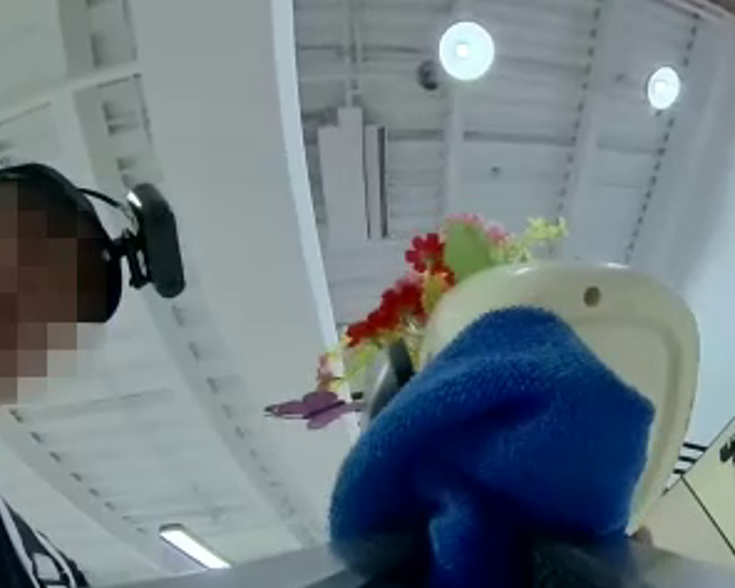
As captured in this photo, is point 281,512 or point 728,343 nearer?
point 281,512

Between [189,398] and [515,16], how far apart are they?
4.976 meters

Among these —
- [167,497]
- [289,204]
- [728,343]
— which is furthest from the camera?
[728,343]

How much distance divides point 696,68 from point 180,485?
7.888 metres

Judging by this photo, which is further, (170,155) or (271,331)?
(271,331)

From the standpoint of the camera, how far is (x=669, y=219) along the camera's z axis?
4802mm

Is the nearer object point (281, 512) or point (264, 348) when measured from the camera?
point (264, 348)

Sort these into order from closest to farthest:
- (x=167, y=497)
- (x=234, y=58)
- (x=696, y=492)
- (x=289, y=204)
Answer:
(x=234, y=58)
(x=289, y=204)
(x=696, y=492)
(x=167, y=497)

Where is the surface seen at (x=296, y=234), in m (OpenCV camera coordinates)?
(-0.254, -0.213, 1.394)

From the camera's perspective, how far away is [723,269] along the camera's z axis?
12.629ft

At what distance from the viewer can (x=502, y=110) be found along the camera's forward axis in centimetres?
444.6

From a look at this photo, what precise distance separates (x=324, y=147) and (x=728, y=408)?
668.2 centimetres

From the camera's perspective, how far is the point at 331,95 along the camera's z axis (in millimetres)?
4301

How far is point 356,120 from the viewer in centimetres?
433.6

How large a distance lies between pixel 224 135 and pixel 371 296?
15.306ft

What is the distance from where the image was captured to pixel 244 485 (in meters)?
2.573

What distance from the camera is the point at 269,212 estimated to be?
134.6 cm

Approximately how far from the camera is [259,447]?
264.3 centimetres

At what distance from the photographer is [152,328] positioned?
1807mm

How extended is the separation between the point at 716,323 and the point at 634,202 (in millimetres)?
2444

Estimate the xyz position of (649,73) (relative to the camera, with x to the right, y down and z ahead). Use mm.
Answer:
(3714, -3361, 4046)

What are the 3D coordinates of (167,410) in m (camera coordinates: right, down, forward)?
(-1.239, 0.662, 2.217)

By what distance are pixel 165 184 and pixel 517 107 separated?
437.5 cm
